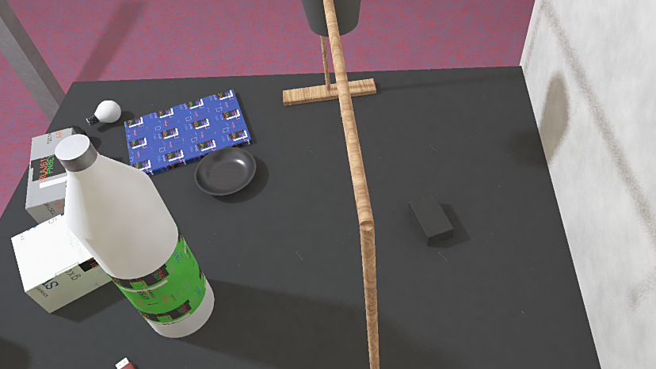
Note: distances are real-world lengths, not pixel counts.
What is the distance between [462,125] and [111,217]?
56.7 cm

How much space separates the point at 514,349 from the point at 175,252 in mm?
403

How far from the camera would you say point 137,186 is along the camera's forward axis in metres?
0.499

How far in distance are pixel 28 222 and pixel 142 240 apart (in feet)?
1.330

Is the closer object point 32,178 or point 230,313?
point 230,313

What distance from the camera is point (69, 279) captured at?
68.2 centimetres

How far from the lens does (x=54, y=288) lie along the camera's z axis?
67.9 cm

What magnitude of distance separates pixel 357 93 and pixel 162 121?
338 mm

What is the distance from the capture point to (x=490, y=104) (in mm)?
874

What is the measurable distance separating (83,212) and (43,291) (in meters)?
0.265

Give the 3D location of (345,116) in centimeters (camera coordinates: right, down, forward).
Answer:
(1.0, -4.1, 31.7)

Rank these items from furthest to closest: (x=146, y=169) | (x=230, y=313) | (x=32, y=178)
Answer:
(x=146, y=169)
(x=32, y=178)
(x=230, y=313)

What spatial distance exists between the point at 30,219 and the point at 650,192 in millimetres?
818

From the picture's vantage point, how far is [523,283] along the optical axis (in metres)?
0.674

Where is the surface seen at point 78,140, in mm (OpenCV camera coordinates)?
(-217, -38, 456)

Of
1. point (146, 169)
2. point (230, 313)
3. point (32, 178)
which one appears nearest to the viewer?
point (230, 313)

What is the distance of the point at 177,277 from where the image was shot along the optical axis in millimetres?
585

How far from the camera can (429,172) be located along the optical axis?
79.7cm

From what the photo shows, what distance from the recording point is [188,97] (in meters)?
0.951

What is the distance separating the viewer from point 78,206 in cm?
47.5

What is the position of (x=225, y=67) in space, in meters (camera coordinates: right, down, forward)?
(-0.474, -0.541, 2.439)

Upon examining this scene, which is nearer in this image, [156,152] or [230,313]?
[230,313]

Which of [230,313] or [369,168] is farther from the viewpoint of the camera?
[369,168]
